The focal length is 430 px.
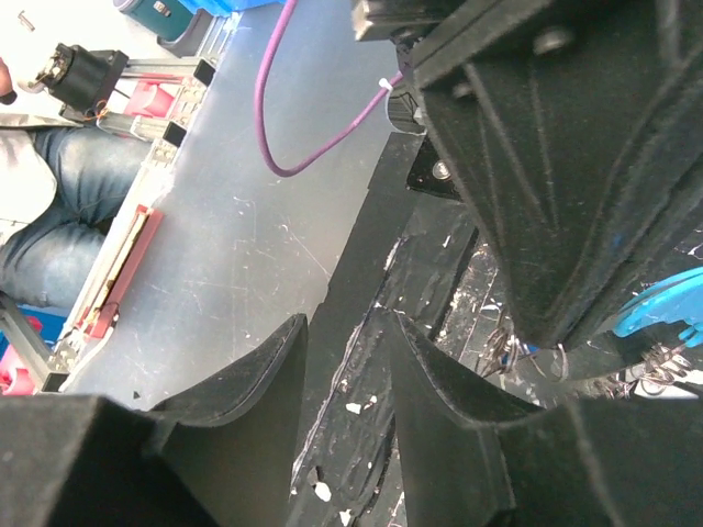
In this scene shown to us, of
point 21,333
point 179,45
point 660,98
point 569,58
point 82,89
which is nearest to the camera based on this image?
point 660,98

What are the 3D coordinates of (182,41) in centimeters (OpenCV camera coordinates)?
(-73.5, -98.5, 185.4)

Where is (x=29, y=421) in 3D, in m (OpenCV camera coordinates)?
(-0.024, 0.012, 0.032)

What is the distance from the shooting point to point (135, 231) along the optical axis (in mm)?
592

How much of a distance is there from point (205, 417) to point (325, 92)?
51.2 cm

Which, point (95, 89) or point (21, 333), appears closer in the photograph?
point (21, 333)

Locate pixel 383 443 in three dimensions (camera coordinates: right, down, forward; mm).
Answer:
(26, 145, 356)

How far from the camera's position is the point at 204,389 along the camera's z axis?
8.3 cm

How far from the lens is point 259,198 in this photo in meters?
0.53

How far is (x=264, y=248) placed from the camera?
494 millimetres

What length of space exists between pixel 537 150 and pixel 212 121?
62.7 centimetres

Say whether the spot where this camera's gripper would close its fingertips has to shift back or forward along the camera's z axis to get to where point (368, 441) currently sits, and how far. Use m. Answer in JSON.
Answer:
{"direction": "forward", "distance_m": 0.213}

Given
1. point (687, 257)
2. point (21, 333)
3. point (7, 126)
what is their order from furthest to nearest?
point (7, 126)
point (21, 333)
point (687, 257)

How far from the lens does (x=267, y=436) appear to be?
83 mm

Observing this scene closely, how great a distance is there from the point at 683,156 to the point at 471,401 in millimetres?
53

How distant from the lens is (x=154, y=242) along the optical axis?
626 millimetres

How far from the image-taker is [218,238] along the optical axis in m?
0.55

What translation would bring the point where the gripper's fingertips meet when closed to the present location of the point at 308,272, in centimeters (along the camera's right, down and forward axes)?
(-4.4, -1.5, 29.9)

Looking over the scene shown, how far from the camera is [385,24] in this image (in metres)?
0.09

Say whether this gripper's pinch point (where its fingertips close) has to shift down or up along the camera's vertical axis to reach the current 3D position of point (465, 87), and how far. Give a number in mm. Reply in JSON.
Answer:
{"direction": "up", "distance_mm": 64}

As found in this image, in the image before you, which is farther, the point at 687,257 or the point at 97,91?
the point at 97,91

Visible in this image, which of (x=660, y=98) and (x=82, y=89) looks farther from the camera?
(x=82, y=89)

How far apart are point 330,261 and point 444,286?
0.12 m

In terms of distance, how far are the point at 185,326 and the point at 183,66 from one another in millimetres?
433

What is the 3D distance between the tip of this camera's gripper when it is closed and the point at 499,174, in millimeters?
70

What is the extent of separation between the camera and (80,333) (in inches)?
25.79

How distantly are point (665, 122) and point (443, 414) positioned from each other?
0.06m
